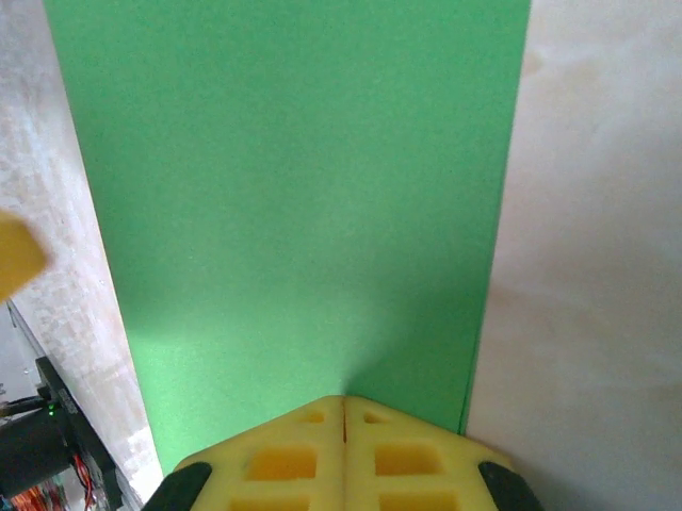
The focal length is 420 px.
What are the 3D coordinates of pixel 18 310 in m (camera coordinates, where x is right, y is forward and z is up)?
(-0.410, 0.527, -0.064)

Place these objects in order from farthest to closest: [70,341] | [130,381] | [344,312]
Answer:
[70,341], [130,381], [344,312]

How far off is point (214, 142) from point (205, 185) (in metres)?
0.013

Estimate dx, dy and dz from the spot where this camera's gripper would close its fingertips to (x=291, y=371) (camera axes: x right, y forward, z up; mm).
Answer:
(-13, 9, 8)

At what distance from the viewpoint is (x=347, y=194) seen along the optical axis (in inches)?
2.99

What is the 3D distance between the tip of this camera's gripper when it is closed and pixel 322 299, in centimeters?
2.8

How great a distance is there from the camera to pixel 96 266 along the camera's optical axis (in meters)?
0.211

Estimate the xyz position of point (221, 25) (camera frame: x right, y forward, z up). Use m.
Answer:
(-0.025, 0.086, 0.049)

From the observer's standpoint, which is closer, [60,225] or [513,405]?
[513,405]

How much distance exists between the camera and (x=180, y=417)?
0.160 meters

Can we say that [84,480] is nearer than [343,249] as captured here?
No

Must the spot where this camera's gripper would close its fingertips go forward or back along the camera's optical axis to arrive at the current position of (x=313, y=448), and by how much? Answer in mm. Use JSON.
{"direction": "back", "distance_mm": 24}

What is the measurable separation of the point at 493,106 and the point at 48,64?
204 mm

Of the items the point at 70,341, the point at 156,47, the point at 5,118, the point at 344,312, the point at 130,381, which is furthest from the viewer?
the point at 70,341

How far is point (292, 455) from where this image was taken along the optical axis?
0.071 metres

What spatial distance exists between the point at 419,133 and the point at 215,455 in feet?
0.194

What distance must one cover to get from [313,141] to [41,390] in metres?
0.508

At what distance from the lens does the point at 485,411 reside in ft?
0.223

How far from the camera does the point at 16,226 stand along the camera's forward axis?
0.112m

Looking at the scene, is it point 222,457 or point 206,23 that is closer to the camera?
point 222,457

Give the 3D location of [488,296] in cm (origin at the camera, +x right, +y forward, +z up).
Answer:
(2.2, 6.2, -0.5)

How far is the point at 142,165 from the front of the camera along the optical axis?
0.435ft

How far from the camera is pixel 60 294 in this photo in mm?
301

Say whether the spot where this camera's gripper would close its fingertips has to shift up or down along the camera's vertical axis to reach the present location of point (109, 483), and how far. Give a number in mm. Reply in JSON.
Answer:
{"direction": "down", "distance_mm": 148}

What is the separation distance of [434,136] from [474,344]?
1.29 inches

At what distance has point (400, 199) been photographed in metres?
0.069

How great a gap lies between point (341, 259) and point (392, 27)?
4.0cm
